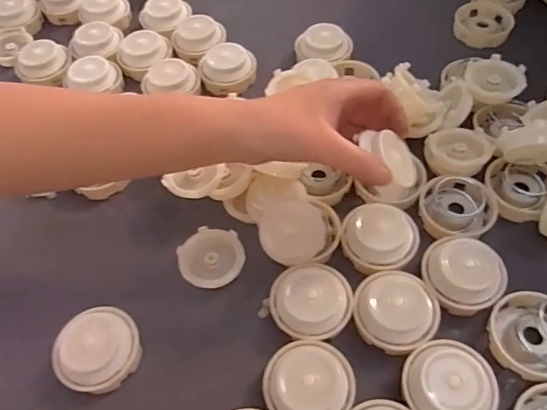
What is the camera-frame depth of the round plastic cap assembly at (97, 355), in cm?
37.8
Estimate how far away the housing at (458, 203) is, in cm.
43.2
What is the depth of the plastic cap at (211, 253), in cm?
42.2
